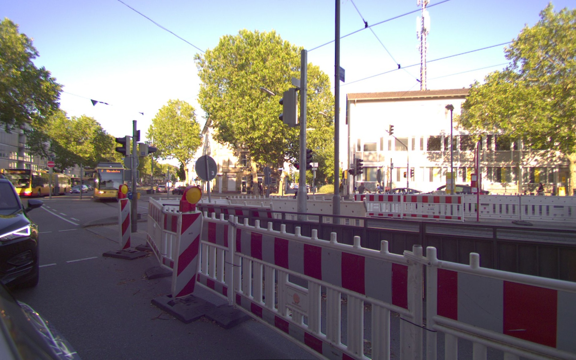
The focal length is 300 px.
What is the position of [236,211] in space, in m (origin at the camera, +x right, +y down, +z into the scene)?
(-0.88, 0.59, 5.60)

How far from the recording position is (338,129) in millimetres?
4508

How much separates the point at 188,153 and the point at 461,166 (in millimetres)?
47785

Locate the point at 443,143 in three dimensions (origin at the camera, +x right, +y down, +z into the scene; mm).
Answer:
(19375, -4127, 36188)

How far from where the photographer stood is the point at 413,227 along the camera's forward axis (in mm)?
10547

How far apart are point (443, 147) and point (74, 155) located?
6821cm

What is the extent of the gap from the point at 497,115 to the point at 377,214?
28357 millimetres

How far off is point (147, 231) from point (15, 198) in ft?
15.0

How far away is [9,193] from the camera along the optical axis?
15.3 ft

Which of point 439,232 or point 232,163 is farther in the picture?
point 232,163

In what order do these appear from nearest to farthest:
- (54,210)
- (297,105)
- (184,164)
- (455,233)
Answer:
1. (297,105)
2. (455,233)
3. (54,210)
4. (184,164)

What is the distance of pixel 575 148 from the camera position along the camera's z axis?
25.3 m

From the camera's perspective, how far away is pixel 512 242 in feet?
25.2

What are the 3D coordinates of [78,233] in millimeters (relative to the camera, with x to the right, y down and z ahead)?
(-6008, 1563, 8783)

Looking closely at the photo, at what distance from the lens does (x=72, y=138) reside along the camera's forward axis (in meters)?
67.1

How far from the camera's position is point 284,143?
44.8m

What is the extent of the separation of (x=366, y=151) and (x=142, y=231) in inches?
1286

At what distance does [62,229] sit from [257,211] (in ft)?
26.6

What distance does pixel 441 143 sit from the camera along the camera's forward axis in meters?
36.3

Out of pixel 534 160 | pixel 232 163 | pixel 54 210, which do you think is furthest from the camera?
pixel 232 163

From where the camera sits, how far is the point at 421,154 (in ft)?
120

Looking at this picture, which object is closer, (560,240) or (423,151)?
(560,240)
